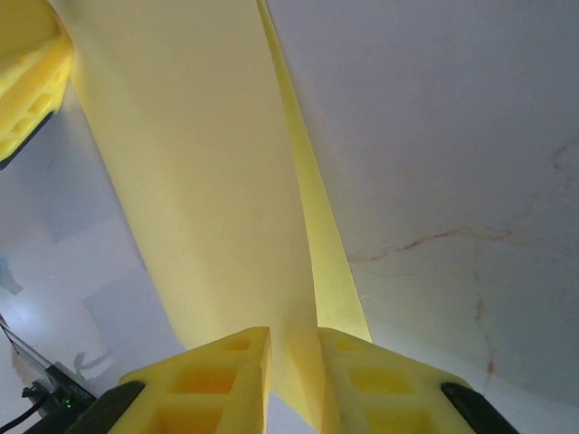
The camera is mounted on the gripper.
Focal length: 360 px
| depth of point (350, 306) | 99 millimetres |
| point (362, 264) camera distance | 91 millimetres |
| camera-to-point (422, 19) distance | 61 millimetres |
| nearer item, point (40, 323) vs point (500, 400) | Point (500, 400) |
| 3D distance between point (65, 23) and point (40, 323) | 388 millimetres |
| point (35, 288) z-depth | 333 millimetres |
